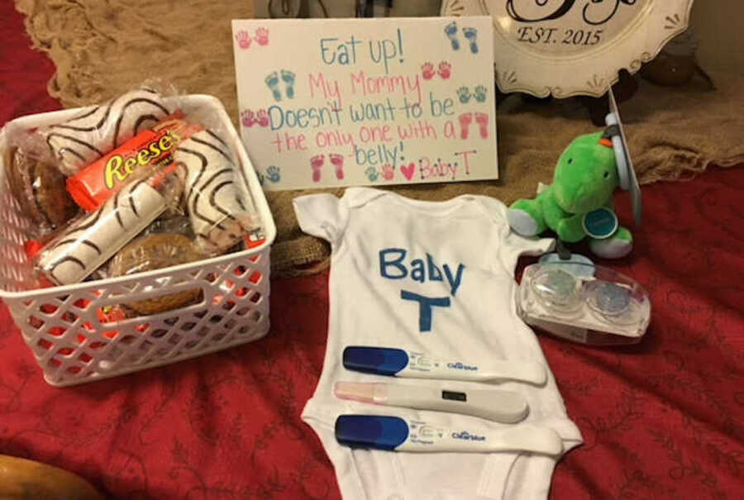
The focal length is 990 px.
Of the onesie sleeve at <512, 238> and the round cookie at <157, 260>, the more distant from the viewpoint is the onesie sleeve.
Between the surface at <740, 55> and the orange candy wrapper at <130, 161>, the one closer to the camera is the orange candy wrapper at <130, 161>.
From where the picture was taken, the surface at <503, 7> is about 884 millimeters away.
